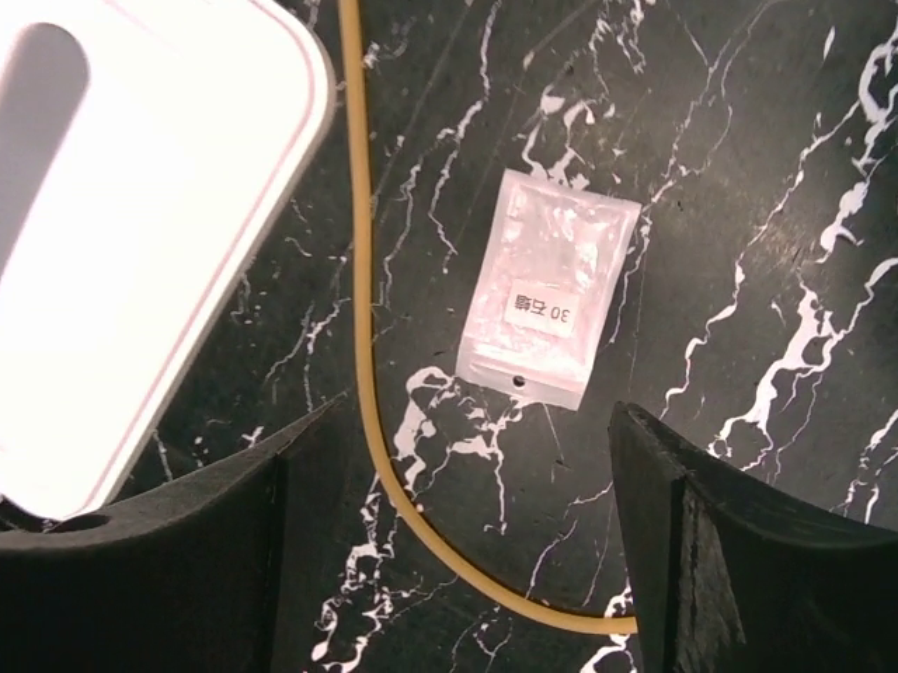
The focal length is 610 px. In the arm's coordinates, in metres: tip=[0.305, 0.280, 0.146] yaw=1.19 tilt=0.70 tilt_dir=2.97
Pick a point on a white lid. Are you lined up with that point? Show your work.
White lid: pixel (84, 211)
Spot straight below the gripper: (536, 329)
Offset right in the picture ≈ -0.206 m
Offset up in the picture ≈ 0.053 m
Picture right, in the arm's axes = (cos(yaw), sin(yaw)) = (cos(1.19), sin(1.19)) = (0.372, 0.928)
Picture up, in the arm's axes = (-sin(yaw), cos(yaw)) = (-0.928, 0.372)
Move = offset right × picture right + offset up × picture up = -0.206 × (0.372, 0.928) + 0.053 × (-0.928, 0.372) = (-0.126, -0.171) m
New position = tip + move = (0.305, 0.280) + (-0.126, -0.171) = (0.179, 0.109) m
Length of the move = √((-0.126)² + (-0.171)²) = 0.212 m
Lined up (within 0.02 m)? 0.212 ≥ 0.02, so no
